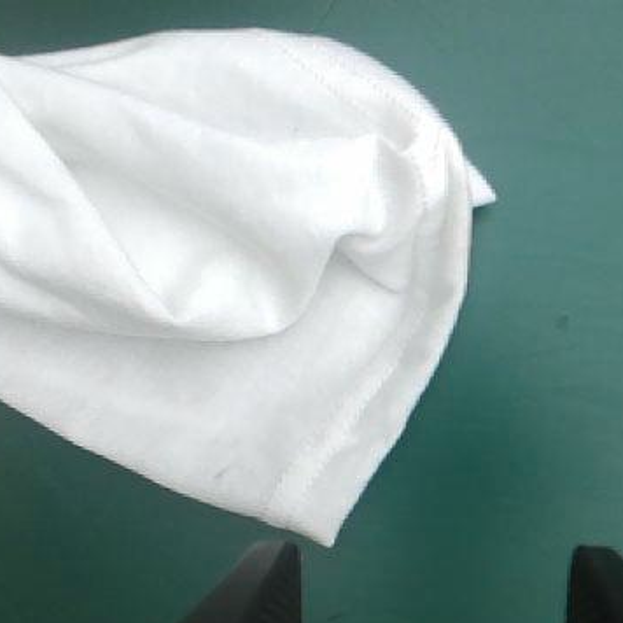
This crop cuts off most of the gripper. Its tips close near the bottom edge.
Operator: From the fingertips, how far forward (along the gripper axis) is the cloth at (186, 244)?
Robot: 128 mm.
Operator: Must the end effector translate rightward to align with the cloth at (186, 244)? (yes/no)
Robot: No.
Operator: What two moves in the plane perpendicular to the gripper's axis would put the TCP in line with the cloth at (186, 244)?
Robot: Left by 66 mm, up by 25 mm.
